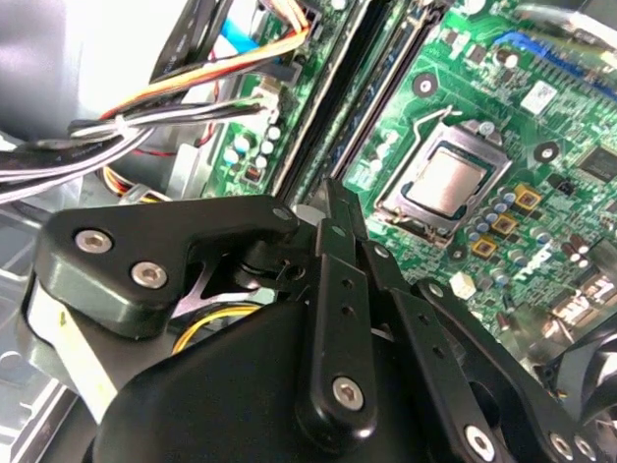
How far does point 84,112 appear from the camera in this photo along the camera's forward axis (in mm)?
226

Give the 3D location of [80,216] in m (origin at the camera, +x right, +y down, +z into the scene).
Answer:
(-0.046, -0.003, 0.078)

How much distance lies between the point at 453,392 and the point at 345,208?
3.42 inches

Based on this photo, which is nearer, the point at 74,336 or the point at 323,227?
the point at 74,336

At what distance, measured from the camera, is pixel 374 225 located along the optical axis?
9.25 inches

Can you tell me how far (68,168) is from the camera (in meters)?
0.154

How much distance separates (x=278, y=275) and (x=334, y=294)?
2.9 cm

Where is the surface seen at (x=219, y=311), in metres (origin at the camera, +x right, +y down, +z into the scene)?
(-0.052, 0.047, 0.228)

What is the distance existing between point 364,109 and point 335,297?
0.126m

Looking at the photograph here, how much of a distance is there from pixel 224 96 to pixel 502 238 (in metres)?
0.180

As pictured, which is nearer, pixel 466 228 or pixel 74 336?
pixel 74 336

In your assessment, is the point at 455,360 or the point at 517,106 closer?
the point at 455,360

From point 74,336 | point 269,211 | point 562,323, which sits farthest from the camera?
point 562,323

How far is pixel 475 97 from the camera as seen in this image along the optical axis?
0.621 feet

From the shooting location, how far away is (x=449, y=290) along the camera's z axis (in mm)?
128

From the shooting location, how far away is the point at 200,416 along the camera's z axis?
5.8 cm

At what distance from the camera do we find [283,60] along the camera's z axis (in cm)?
16.6

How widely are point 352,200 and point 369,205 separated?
0.227 ft

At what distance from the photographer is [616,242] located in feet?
0.743

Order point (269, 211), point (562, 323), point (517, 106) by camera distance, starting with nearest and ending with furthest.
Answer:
point (269, 211), point (517, 106), point (562, 323)

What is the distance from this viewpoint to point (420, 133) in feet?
0.657

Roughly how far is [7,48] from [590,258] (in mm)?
353

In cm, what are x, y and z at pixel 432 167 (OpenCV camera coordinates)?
(6.6, -3.4, 20.5)
